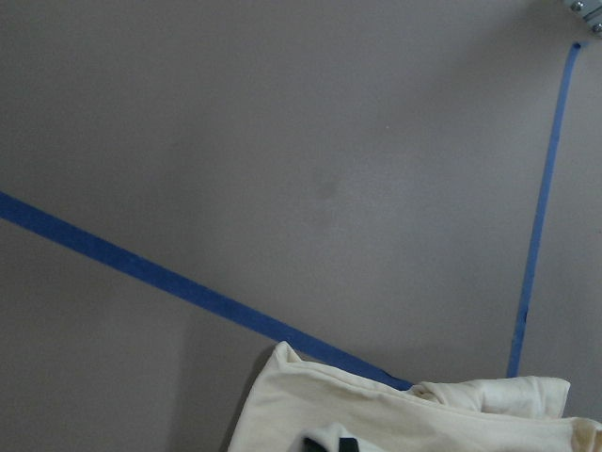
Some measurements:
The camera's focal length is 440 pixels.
1. Are the camera and the spot at pixel 450,29 separated by more than 17 cm?
Yes.
2. Estimate the distance from the camera to the spot at pixel 435,161. [centimetres] No need to be exact. Digits only.
31
3. Depth estimate for the spot at pixel 394,265, please. [centimetres] No need to be exact. Digits only.
27
4. In three-dimensional space, how far apart are the spot at pixel 205,178 and the spot at pixel 450,29 (centimetres)? No need to be exact. Digits only.
23
5. How much is the distance from the spot at pixel 394,265 to the spot at pixel 435,161 (centimetres)? No need to be exact. Digits only.
8
6. Give an estimate of the distance between the spot at pixel 343,245 and the spot at pixel 334,345. [centimetres] No need to be exact. Digits only.
6
7. Give me the depth of the spot at pixel 245,90. [centimetres] No need to be exact. Digits only.
25
